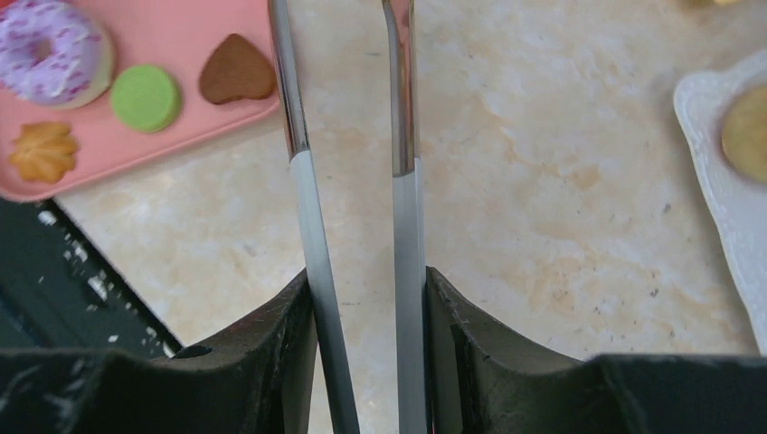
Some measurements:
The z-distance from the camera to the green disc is 0.258 m.
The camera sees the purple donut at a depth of 0.237 m.
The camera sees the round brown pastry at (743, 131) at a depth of 0.233 m.
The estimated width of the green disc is 0.046 m.
